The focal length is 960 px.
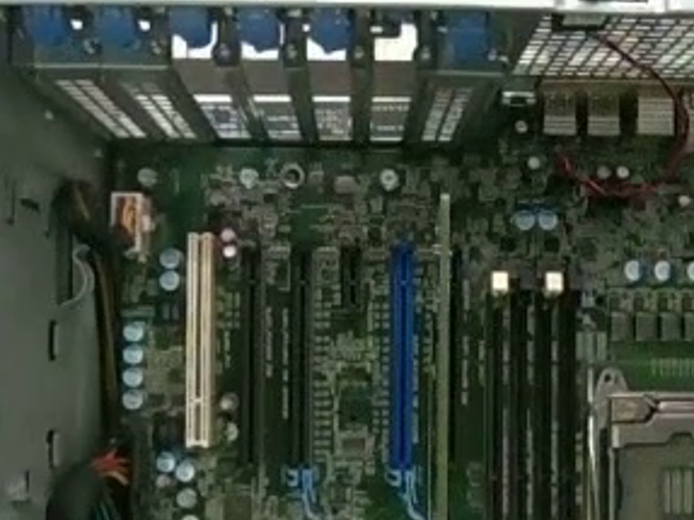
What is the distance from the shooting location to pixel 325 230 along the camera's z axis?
399mm

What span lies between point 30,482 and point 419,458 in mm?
154

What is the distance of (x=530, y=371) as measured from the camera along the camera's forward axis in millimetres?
389

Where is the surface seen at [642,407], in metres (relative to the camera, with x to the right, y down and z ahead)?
(0.123, 0.061, 0.387)

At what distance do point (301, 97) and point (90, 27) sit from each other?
7.3 centimetres

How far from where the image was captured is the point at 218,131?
380 mm

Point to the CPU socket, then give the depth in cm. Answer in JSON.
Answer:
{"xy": [673, 492], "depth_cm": 38.3}

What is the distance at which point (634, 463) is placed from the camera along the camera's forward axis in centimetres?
38.4

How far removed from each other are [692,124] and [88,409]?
10.29 inches

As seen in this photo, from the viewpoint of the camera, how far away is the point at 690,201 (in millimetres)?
388

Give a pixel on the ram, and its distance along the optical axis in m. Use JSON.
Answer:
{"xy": [441, 407], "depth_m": 0.386}

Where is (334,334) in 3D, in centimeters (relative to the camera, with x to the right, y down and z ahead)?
(-0.5, 3.1, 39.4)

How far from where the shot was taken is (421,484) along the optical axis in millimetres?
386

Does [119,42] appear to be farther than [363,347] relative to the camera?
No

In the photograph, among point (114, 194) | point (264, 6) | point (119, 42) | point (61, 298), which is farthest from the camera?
point (114, 194)

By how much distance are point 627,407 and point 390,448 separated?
9.9 cm

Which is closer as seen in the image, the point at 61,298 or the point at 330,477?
the point at 61,298

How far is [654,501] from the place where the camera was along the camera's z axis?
0.382 m

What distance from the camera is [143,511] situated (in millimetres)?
375
